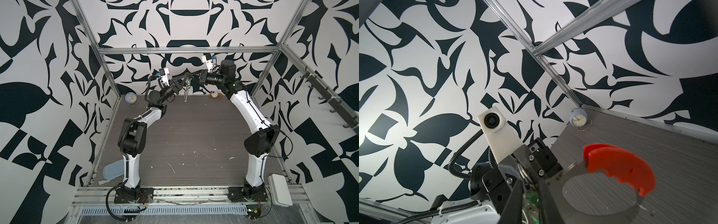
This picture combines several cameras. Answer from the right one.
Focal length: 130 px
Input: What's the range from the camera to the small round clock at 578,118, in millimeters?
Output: about 621 millimeters
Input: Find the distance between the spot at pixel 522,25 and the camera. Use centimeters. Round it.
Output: about 56 centimeters
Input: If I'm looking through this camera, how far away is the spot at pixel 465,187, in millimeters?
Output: about 708 millimeters
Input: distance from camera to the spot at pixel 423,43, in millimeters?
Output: about 521 millimeters
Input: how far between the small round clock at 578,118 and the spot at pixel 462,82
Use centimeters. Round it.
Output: about 58 centimeters
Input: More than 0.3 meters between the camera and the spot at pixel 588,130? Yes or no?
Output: yes
